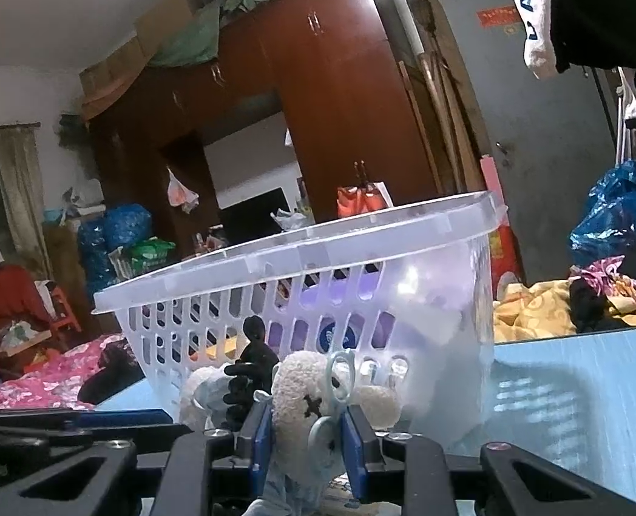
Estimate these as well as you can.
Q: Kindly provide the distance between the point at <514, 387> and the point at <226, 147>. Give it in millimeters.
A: Roughly 3446mm
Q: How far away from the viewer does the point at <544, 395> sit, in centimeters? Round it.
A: Roughly 25cm
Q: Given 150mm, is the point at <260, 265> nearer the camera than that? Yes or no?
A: No
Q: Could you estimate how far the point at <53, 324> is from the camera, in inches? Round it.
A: Roughly 116in
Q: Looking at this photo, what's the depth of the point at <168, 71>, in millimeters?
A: Roughly 2988mm
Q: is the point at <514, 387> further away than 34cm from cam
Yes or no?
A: No
